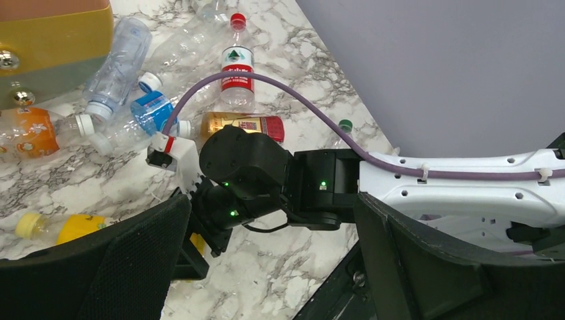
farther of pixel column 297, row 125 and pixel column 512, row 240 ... pixel column 297, row 125
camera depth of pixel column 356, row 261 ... 60 cm
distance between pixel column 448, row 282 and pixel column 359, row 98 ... 76 cm
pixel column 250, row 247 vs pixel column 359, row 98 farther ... pixel column 359, row 98
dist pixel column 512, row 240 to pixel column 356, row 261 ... 32 cm
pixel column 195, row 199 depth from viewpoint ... 34 cm
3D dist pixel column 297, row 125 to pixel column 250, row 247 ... 28 cm
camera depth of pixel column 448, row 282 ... 7 cm
